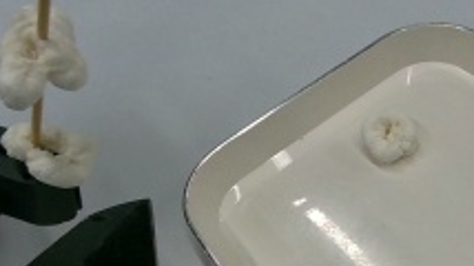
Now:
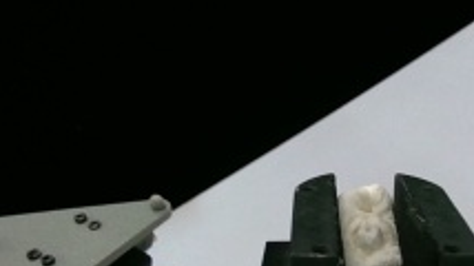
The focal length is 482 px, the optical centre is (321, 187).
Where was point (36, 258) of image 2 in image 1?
out of view
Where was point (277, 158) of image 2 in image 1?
out of view
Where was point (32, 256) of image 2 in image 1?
out of view
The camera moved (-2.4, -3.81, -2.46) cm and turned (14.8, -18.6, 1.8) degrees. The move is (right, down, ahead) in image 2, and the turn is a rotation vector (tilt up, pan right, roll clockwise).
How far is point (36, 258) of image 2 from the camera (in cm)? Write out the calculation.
Match in image 1: out of view, so can't triangulate
Depth by eye ≈ 16.7 cm
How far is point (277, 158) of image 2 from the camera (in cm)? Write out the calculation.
Match in image 1: out of view, so can't triangulate
Depth by eye ≈ 50.0 cm
